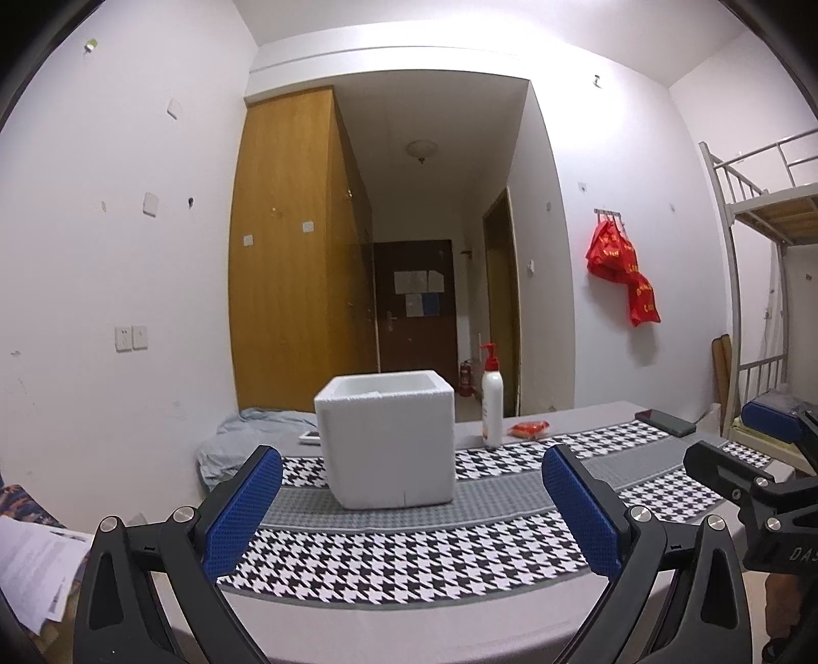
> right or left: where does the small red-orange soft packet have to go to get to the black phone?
Right
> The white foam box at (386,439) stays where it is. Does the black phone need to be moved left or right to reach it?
Left
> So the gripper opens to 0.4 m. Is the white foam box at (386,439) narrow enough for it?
Yes
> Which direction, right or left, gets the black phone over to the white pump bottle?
Left
